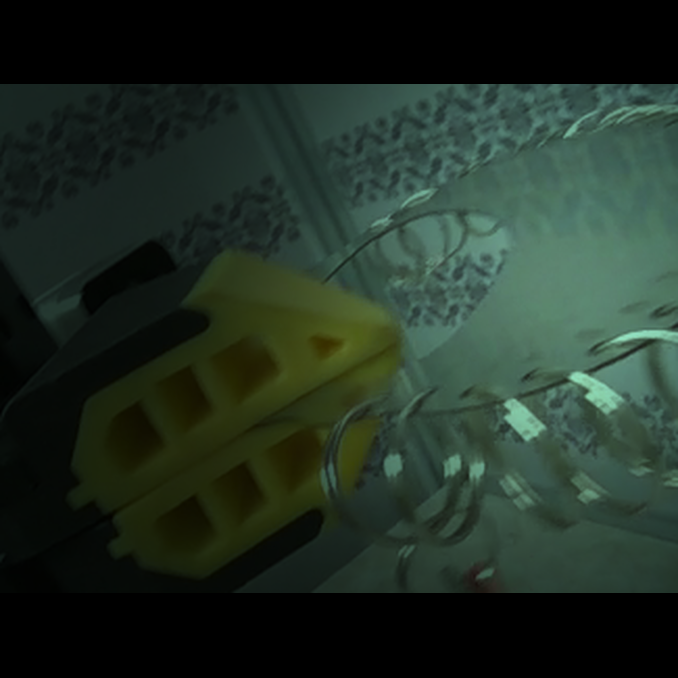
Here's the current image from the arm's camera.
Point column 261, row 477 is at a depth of 15 centimeters.
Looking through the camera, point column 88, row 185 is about 74 centimeters away.
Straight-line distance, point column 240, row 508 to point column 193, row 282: 4 centimeters.
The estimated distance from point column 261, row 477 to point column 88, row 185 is 65 centimeters.
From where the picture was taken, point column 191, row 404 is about 15 centimeters away.
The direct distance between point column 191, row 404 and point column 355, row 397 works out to 3 centimeters.
